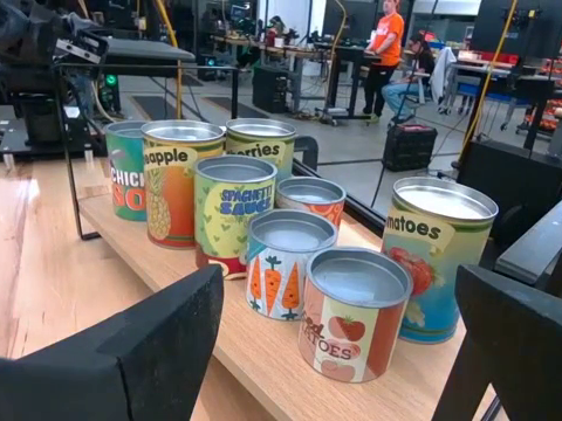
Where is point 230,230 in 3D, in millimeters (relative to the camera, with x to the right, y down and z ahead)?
(-38, 16, 294)

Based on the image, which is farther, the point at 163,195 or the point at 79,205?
the point at 79,205

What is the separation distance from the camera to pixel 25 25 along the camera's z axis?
45.3cm

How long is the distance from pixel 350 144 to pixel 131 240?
4.203 metres

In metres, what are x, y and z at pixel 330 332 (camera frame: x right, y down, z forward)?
(0.029, 0.071, 0.219)

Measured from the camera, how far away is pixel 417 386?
228 mm

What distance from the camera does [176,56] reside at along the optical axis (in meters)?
1.042

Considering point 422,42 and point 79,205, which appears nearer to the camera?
point 79,205

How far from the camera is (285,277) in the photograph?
0.257 metres

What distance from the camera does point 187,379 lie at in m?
0.085

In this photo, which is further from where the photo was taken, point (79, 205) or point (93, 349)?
point (79, 205)

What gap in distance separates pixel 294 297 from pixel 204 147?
0.478 feet

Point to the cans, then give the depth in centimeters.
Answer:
(338, 281), 23.1 centimeters

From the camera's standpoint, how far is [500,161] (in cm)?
233.9

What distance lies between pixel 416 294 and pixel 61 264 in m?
0.333

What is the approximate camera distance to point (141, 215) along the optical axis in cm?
38.2

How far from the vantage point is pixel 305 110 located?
5.256m

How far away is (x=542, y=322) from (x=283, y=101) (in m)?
5.129
